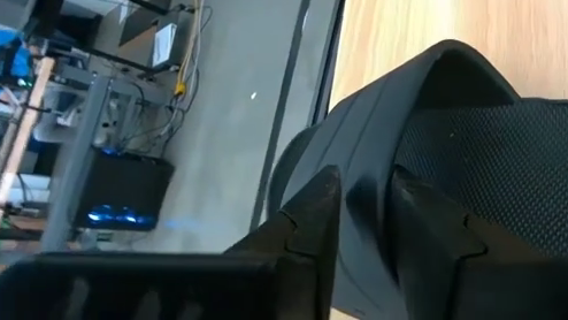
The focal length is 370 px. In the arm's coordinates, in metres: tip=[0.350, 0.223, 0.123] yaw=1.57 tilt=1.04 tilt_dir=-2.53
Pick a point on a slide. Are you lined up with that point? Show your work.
Slide: pixel (368, 152)
Spot straight below the gripper: (489, 218)
Gap right in the picture: about 0.006 m (measured parallel to the ground, though from here the point appears left of the landing spot)
Gap up in the picture: about 0.006 m
Picture right, in the arm's axes = (cos(yaw), sin(yaw)) = (cos(1.57), sin(1.57)) = (0.001, 1.000)
Picture up, in the arm's axes = (-sin(yaw), cos(yaw)) = (-1.000, 0.001)
Move = gap right * picture right + gap up * picture up = 0.006 * (0.001, 1.000) + 0.006 * (-1.000, 0.001) = (-0.006, 0.006) m
Target = tip + move = (0.350, 0.223) + (-0.006, 0.006) = (0.344, 0.229) m
Distance to move = sqrt((-0.006)^2 + 0.006^2) = 0.008 m
Lined up (within 0.02 m)? 0.008 < 0.02, so yes
